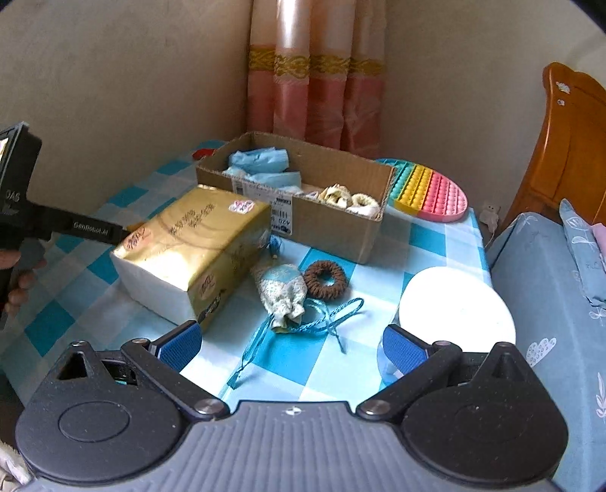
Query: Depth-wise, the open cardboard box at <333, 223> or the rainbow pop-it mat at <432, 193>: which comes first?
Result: That would be the open cardboard box.
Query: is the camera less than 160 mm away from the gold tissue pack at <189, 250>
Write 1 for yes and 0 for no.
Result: 0
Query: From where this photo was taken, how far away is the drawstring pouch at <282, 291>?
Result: The camera is 23.8 cm from the drawstring pouch at <282, 291>.
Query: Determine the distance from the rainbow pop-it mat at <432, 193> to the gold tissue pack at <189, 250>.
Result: That's roughly 40.8 cm.
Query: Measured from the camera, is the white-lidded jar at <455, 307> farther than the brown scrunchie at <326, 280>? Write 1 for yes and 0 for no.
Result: 0
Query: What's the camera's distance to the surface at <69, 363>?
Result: Close to 6.6 cm.
